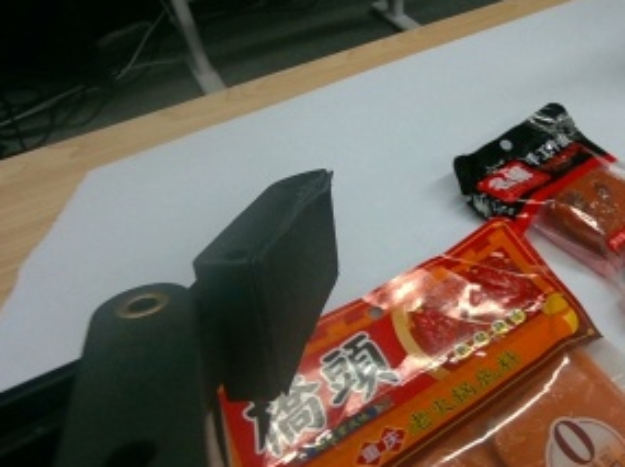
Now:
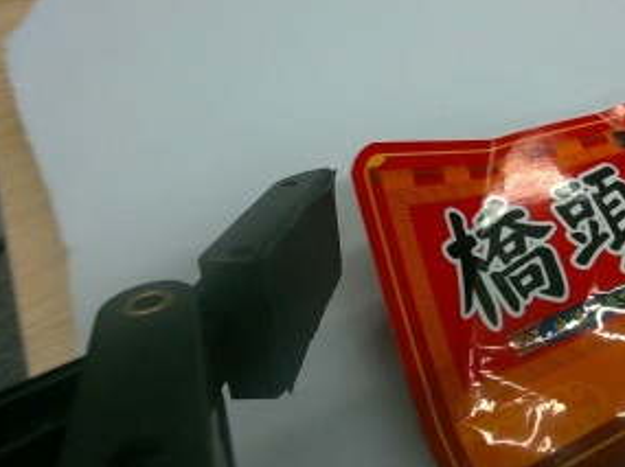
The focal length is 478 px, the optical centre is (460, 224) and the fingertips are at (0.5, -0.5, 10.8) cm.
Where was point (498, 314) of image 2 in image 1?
[280, 447]
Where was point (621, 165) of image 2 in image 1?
[371, 330]
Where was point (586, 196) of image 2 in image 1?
[344, 357]
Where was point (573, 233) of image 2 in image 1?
[332, 384]
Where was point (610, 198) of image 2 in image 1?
[360, 355]
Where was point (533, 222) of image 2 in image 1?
[307, 382]
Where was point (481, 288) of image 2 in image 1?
[271, 432]
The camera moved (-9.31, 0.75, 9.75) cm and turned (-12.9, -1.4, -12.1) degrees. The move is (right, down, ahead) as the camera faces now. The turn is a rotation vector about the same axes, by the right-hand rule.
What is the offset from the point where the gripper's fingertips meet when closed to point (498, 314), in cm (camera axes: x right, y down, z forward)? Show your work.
In image 1: (280, 447)
Lens distortion: small
Corrected for the turn = (280, 447) rotated by (12.9, 1.4, 12.1) degrees = (276, 289)
Disparity in x = 276 - 498 = -222 px
Pixels from centre = 276 - 460 = -184 px
Depth = (focal length * move right - pixels from centre * move ahead) / disparity = (478 * (-9.31) - (-184) * 9.75) / (-222) = (-4450.18 - (-1794)) / (-222) = -2656.18 / (-222) = 12.0 cm
Right of the camera = (x - centre x) * depth / focal length = (498 - 460) * 12.0 / 478 = 1.0 cm
Down from the camera = (y - centre y) * depth / focal length = (314 - 224) * 12.0 / 478 = 2.3 cm
From the fingertips = (right, down, depth) - fingertips = (1.0, 2.3, 12.0) - (0.5, -0.5, 10.8) = (0.5, 2.8, 1.2) cm
Between the fingers? no
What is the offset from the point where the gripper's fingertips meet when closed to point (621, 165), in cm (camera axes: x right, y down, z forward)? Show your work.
In image 1: (371, 330)
Lens distortion: small
Corrected for the turn = (371, 330) rotated by (12.9, 1.4, 12.1) degrees = (376, 202)
Disparity in x = 376 - 621 = -245 px
Pixels from centre = 376 - 460 = -84 px
Depth = (focal length * move right - pixels from centre * move ahead) / disparity = (478 * (-9.31) - (-84) * 9.75) / (-245) = (-4450.18 - (-819)) / (-245) = -3631.18 / (-245) = 14.8 cm
Right of the camera = (x - centre x) * depth / focal length = (621 - 460) * 14.8 / 478 = 5.0 cm
Down from the camera = (y - centre y) * depth / focal length = (165 - 224) * 14.8 / 478 = -1.8 cm
From the fingertips = (right, down, depth) - fingertips = (5.0, -1.8, 14.8) - (0.5, -0.5, 10.8) = (4.5, -1.3, 4.0) cm
Between the fingers? no
